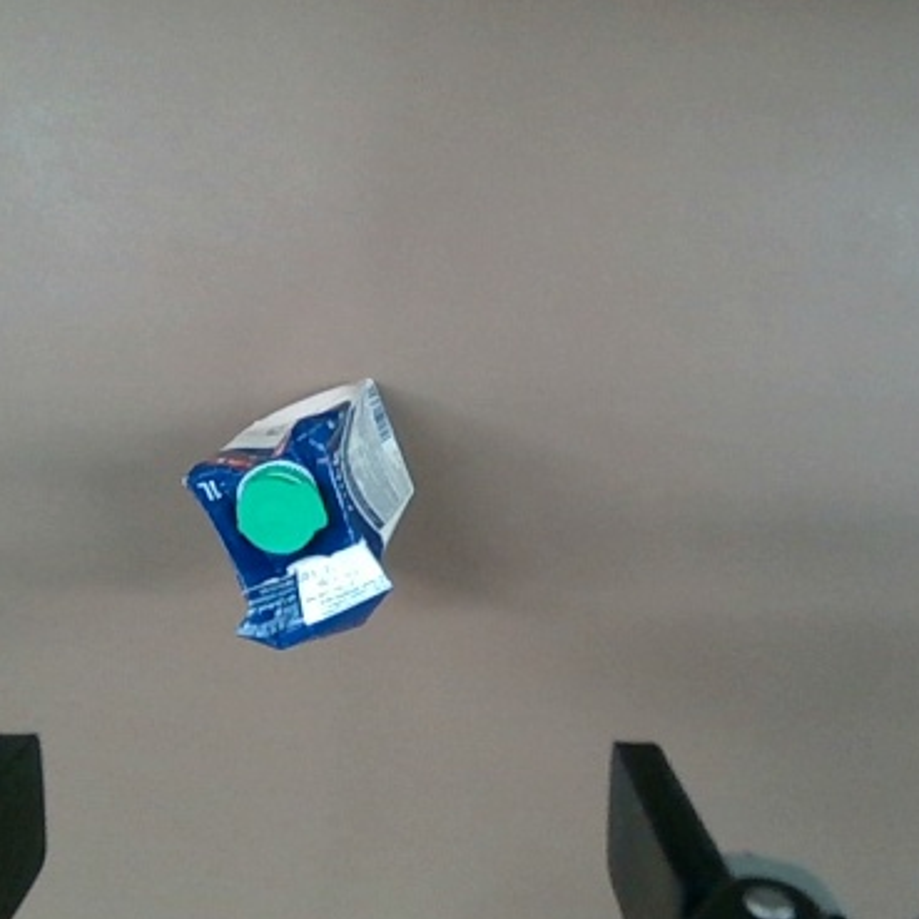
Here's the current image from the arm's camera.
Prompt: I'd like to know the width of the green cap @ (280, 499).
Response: 3.3cm.

